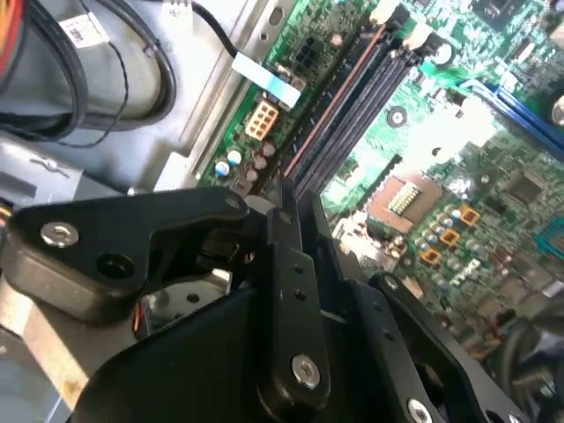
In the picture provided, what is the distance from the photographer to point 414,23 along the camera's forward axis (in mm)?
168

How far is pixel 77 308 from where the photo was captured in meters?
0.063

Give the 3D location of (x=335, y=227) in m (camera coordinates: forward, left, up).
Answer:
(0.228, -0.035, -0.011)

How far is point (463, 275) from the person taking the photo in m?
0.258

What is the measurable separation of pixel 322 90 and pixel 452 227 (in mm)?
131

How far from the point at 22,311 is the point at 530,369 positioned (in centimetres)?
24.9

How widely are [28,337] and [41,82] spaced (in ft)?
0.567

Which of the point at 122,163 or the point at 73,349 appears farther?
the point at 122,163

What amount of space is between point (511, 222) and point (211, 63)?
0.726ft

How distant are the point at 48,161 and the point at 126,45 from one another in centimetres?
7.6

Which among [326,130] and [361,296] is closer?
[361,296]

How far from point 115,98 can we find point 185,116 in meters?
0.040

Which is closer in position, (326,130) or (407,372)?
(407,372)

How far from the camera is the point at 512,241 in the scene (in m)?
0.246

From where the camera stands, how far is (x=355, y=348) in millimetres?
80

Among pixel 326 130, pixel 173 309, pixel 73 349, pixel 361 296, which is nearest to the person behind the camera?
pixel 73 349

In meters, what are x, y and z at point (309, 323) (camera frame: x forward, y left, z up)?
(0.074, -0.006, -0.024)

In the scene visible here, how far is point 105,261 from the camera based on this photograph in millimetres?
68

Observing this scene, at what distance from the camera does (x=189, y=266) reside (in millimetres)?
101

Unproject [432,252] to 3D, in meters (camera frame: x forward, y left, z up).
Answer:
(0.239, -0.104, -0.029)

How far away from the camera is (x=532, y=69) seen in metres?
0.189

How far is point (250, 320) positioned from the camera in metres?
0.078

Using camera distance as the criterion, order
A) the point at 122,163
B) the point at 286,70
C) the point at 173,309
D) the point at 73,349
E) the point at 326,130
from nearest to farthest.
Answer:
the point at 73,349, the point at 286,70, the point at 326,130, the point at 122,163, the point at 173,309
